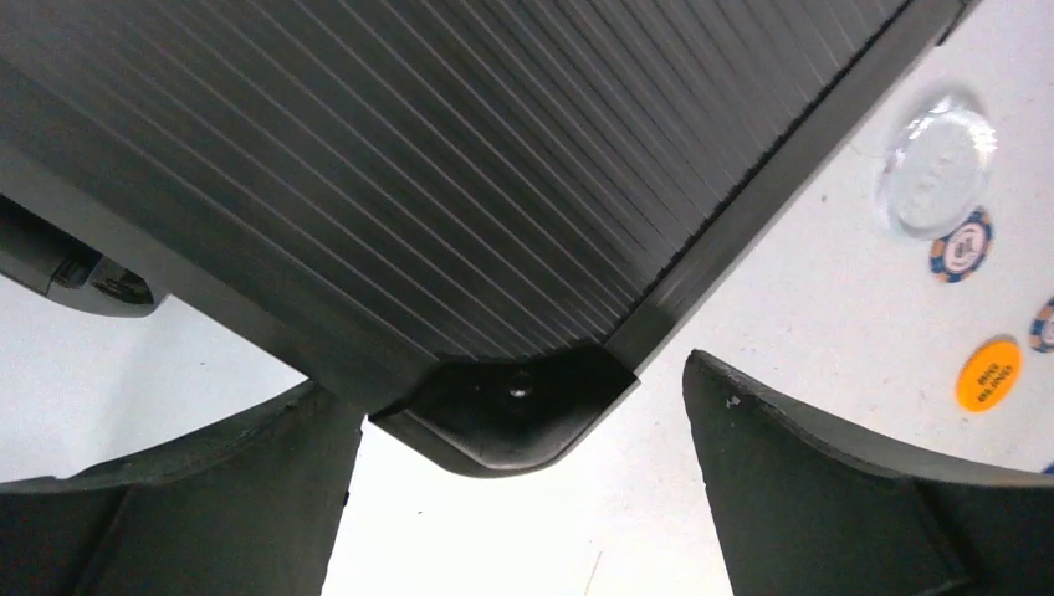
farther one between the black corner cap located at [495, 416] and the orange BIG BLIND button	the orange BIG BLIND button
